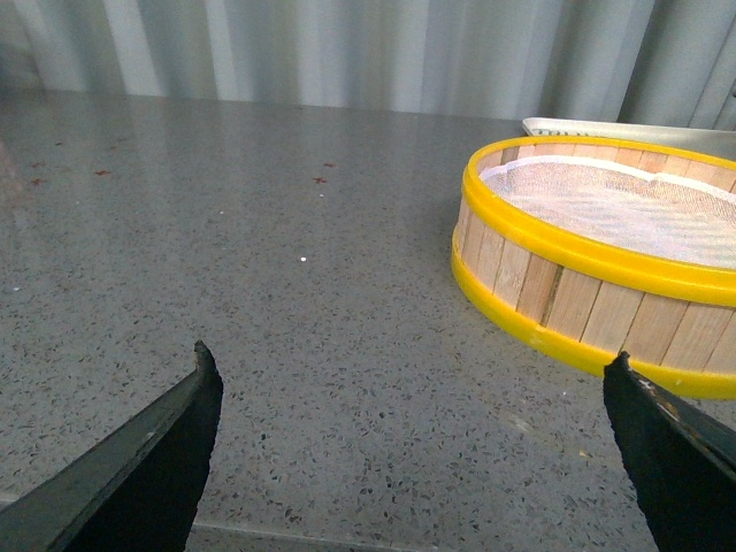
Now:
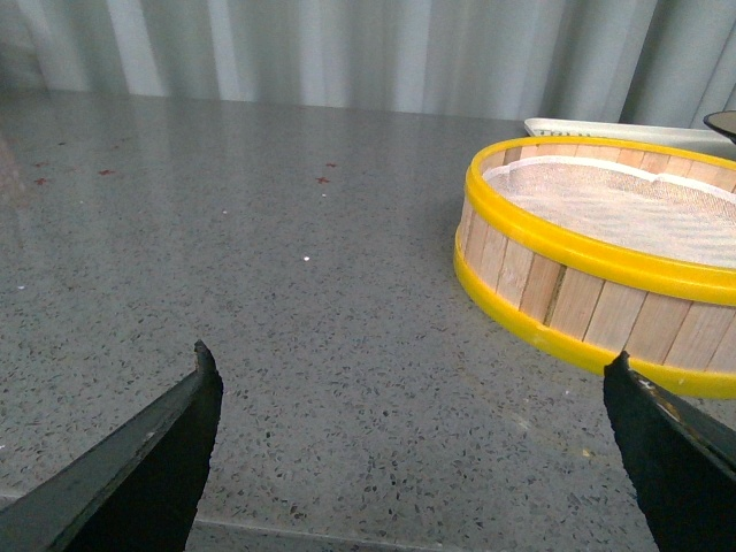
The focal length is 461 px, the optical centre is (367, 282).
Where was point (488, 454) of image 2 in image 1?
[484, 456]
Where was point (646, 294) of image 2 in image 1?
[643, 295]
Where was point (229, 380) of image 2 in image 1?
[225, 381]
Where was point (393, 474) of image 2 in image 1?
[389, 476]
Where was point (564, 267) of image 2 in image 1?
[560, 267]
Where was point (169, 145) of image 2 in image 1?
[166, 145]
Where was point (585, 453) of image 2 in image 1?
[582, 455]
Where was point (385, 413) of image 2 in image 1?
[381, 414]
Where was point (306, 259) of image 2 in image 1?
[303, 259]
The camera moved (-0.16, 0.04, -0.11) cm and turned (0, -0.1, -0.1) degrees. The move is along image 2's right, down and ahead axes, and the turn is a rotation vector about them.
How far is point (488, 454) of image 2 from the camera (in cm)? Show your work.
Match in image 1: (484, 456)
Lens distortion: small
Without the rotation = (484, 456) rotated by (0, 0.1, 0.1) degrees = (485, 456)
Parallax in x = 485 - 488 = -3 px, too small to triangulate
Depth by eye ≈ 18.9 cm
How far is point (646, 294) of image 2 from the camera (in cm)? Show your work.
Match in image 1: (643, 295)
Lens distortion: small
Without the rotation = (643, 295) rotated by (0, 0.1, 0.1) degrees = (644, 295)
Parallax in x = 644 - 646 = -2 px, too small to triangulate
Depth by eye ≈ 20.4 cm
